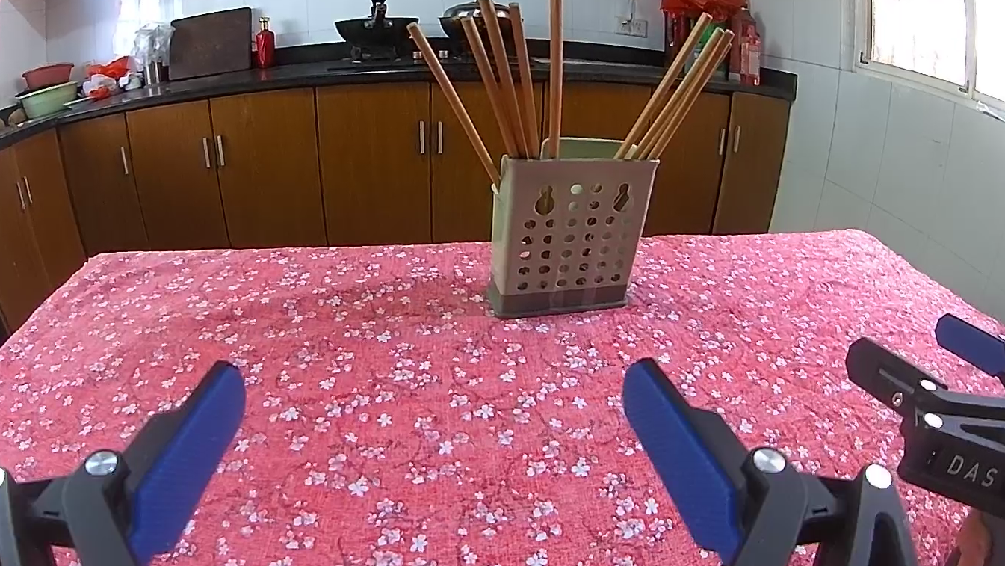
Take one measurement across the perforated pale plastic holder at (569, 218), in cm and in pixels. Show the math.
Actual size: about 15.1 cm
Edge pixels: (567, 312), (578, 138)
Size in the image = sqrt((578 - 567)^2 + (312 - 138)^2) = 174 px
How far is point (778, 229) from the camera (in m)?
1.625
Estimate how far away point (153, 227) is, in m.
1.528
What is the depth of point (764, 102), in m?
1.452
